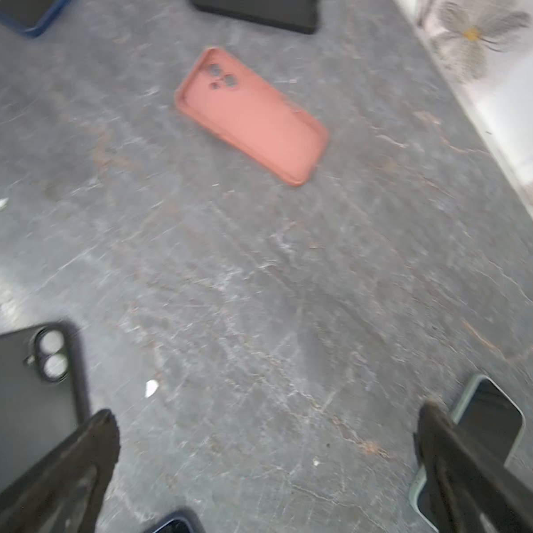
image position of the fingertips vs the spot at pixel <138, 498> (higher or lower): higher
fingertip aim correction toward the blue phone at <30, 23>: 21 cm left, then 14 cm up
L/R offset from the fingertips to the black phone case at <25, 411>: 18 cm left
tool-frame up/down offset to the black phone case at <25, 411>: 12 cm down
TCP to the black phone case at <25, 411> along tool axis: 10 cm
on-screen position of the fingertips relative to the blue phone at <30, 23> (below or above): below
